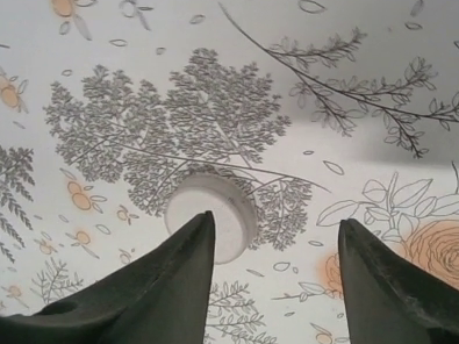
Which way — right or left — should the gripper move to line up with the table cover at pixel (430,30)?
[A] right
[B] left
[A] right
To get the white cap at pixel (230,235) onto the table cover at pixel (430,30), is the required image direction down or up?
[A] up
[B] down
[A] up
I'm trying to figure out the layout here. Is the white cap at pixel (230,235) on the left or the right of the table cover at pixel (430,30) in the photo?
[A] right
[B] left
[B] left
